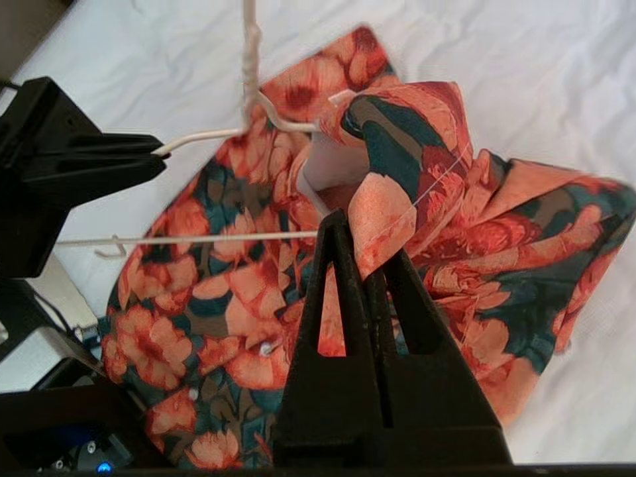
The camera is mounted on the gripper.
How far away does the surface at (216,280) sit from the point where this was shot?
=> 48.6 centimeters
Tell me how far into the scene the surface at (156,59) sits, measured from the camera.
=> 57.3 centimeters
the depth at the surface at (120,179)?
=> 23.2 centimeters
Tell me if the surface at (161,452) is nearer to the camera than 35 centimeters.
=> Nope
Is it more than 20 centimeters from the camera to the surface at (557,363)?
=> Yep
